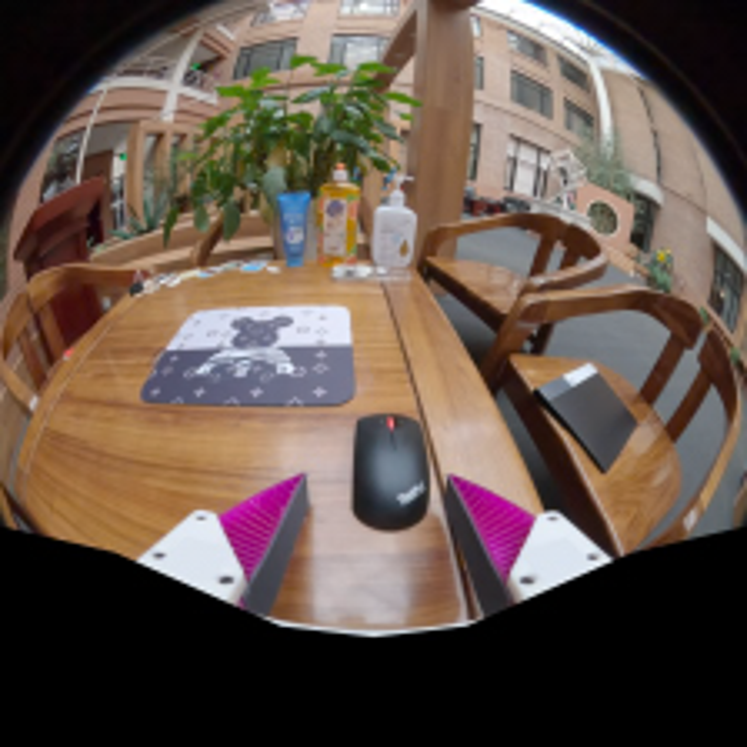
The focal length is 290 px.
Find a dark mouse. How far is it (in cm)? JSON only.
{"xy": [391, 461], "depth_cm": 20.0}
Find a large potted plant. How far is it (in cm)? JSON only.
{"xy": [261, 145], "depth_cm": 70.4}
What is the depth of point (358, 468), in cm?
20.4
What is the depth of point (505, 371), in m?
0.674
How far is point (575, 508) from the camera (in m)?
0.403
